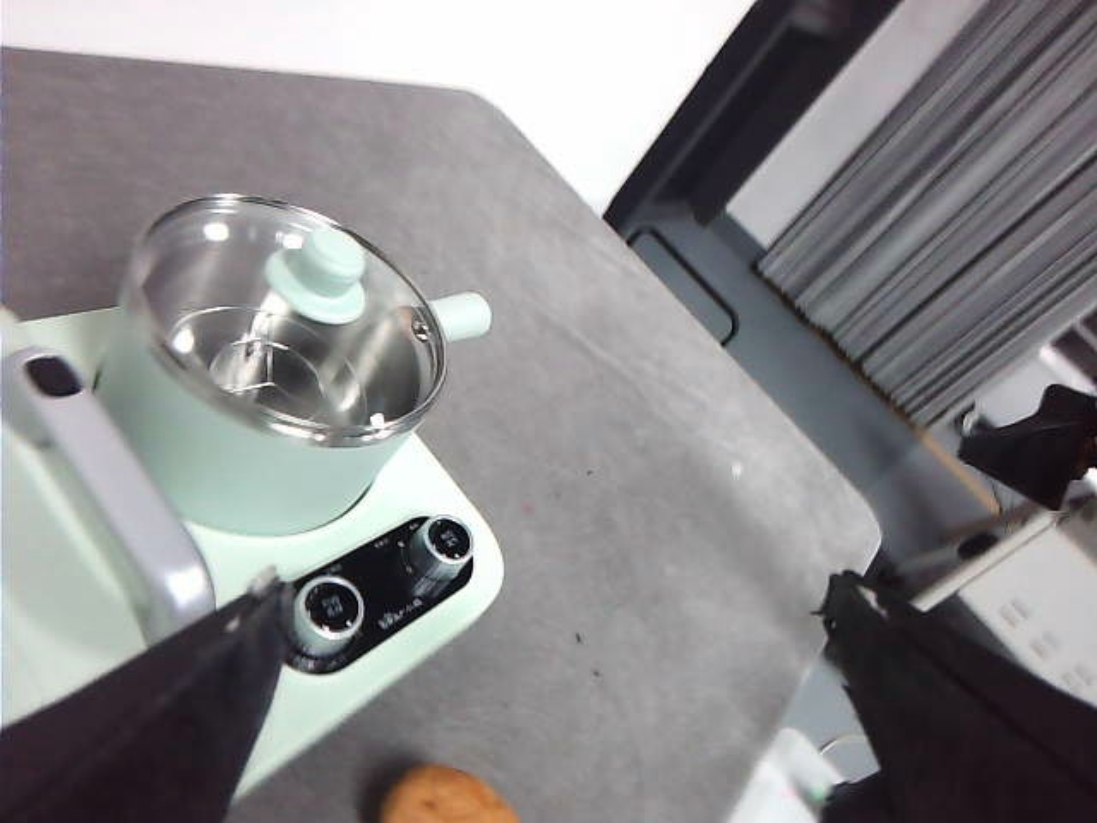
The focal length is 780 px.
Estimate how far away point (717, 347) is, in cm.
97.9
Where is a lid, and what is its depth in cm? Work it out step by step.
Location: (280, 316)
Endpoints: (235, 414), (338, 224)
Span in pixels = √((338 − 235)² + (414 − 224)²) = 216 px
Real span ≈ 10.6 cm
Distance = focal length × real span / span in pixels = 780 × 10.6 / 216 = 38.3 cm
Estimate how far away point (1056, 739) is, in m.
0.074
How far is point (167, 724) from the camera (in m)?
0.091
